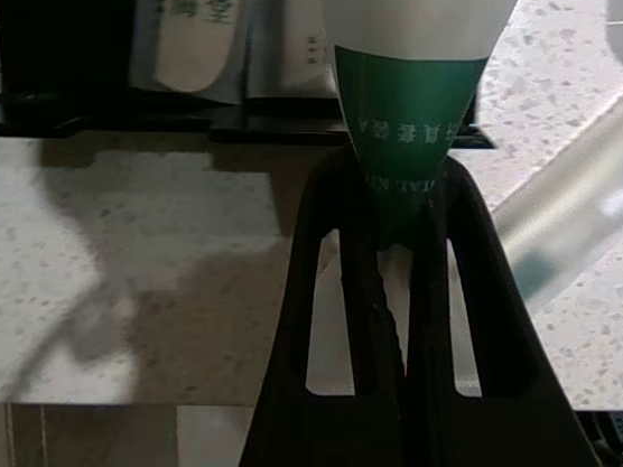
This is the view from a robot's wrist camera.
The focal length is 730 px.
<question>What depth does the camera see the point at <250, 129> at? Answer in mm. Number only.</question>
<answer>239</answer>
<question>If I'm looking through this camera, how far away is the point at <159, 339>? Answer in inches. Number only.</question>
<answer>11.0</answer>
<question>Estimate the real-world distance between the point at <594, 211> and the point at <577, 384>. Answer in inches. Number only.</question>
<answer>2.8</answer>
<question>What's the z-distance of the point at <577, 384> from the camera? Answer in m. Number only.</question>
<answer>0.280</answer>
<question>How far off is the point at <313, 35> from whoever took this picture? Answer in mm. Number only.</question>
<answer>237</answer>
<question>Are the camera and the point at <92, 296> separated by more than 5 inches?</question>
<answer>Yes.</answer>
